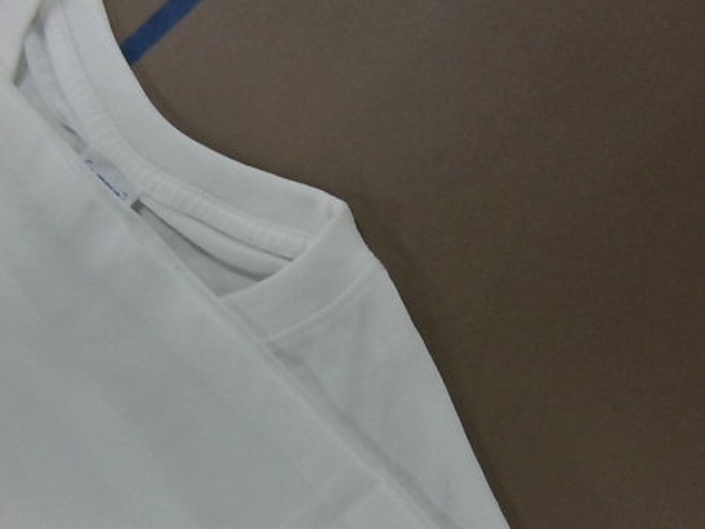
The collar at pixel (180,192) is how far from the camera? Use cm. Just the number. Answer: 26.8
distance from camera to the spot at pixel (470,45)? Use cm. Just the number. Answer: 25.4
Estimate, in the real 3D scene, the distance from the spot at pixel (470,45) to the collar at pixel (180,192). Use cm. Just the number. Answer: 12.0
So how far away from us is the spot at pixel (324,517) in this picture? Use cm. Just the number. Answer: 25.5
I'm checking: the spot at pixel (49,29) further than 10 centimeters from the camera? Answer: Yes.
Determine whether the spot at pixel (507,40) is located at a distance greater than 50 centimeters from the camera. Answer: No.
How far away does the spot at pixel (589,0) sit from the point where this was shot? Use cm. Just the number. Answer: 24.8
